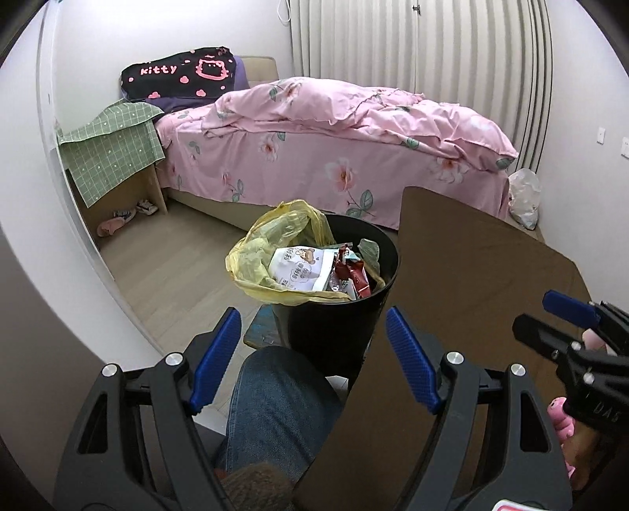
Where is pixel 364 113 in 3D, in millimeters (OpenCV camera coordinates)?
(158, -410, 622)

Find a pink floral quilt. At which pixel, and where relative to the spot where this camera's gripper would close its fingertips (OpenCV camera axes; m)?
[334,130], offset (0.067, -0.381, 0.500)

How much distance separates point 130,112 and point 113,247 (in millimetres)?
848

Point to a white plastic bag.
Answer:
(525, 196)

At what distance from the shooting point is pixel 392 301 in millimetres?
259

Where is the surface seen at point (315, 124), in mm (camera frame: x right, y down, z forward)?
(12, -372, 640)

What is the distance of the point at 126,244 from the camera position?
1.195 meters

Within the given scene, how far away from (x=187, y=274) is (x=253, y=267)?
2.788 feet

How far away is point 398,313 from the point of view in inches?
4.08

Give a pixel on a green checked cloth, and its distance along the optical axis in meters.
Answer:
(114, 153), 0.945 meters

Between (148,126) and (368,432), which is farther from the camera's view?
(148,126)

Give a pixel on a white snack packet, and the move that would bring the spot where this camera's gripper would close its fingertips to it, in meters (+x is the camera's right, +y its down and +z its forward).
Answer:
(300, 271), offset (-0.015, -0.007, 0.210)

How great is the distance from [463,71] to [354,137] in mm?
1939

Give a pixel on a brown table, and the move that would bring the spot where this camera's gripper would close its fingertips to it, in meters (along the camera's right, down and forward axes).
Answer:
[471,283], offset (0.224, 0.011, 0.151)

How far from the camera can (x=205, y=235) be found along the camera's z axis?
4.038 ft

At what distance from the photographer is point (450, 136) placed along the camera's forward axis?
1.629ft

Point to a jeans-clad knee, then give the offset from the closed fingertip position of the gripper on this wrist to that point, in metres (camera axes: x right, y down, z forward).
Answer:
[274, 405], offset (-0.047, 0.165, 0.135)

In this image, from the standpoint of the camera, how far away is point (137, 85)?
1019 millimetres

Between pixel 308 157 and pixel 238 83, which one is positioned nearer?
pixel 308 157

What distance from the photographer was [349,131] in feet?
2.026

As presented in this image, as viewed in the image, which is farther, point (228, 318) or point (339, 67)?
point (339, 67)

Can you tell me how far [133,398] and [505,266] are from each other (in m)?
0.476

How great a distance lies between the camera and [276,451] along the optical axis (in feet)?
0.692
